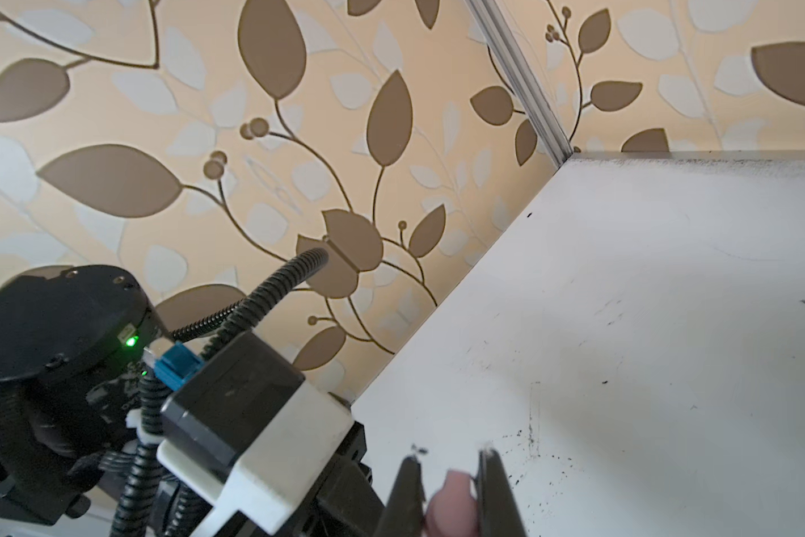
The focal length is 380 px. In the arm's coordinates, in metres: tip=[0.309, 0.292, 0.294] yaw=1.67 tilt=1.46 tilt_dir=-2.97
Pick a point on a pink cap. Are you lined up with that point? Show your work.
Pink cap: pixel (451, 509)
Spot straight below the gripper: below the picture
Offset right in the picture ≈ 0.008 m
Offset up in the picture ≈ -0.012 m (as if seen from straight overhead; perspective puts the point's pixel above the landing spot)
Picture right, in the arm's axes = (cos(yaw), sin(yaw)) = (cos(1.67), sin(1.67)) = (-0.099, 0.995)
Picture up, in the arm's axes = (-sin(yaw), cos(yaw)) = (-0.995, -0.099)
Move = offset right × picture right + offset up × picture up = 0.008 × (-0.099, 0.995) + (-0.012) × (-0.995, -0.099) = (0.011, 0.009) m
Target = tip + move = (0.309, 0.292) + (0.011, 0.009) = (0.320, 0.301) m
Distance to move = √(0.011² + 0.009²) = 0.014 m
Lined up (within 0.02 m)? 0.014 < 0.02, so yes
